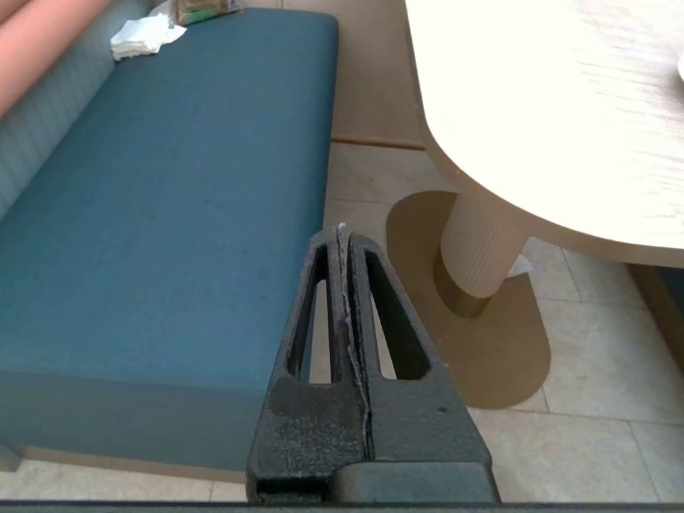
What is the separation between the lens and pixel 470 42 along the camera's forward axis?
0.58 meters

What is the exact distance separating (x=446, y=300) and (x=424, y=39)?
804mm

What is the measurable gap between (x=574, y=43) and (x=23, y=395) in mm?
844

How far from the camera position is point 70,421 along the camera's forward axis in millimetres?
651

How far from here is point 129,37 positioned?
107.7 cm

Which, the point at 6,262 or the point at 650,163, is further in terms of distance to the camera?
the point at 6,262

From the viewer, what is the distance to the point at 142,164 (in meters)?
0.79

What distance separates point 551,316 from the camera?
130.8 cm

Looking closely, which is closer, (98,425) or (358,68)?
(98,425)

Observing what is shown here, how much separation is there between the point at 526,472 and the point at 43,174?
1114mm

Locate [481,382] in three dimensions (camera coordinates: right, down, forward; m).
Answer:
(0.324, 0.295, 1.123)

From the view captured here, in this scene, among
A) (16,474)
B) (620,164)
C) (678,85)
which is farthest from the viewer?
(16,474)

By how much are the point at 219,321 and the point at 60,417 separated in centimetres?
29.8

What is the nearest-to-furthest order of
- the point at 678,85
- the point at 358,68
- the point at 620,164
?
1. the point at 620,164
2. the point at 678,85
3. the point at 358,68

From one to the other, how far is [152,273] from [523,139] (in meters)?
0.49

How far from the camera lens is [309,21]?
126.6 cm

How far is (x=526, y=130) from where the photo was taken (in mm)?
452

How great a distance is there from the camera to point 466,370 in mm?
1138

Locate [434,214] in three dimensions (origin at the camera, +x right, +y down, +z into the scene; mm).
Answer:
(288, -133, 1498)

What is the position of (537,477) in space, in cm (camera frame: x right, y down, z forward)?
(41.1, 46.8, 101.5)

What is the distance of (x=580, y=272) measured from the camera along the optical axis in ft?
4.67

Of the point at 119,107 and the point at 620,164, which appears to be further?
the point at 119,107

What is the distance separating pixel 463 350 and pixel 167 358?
0.81 m
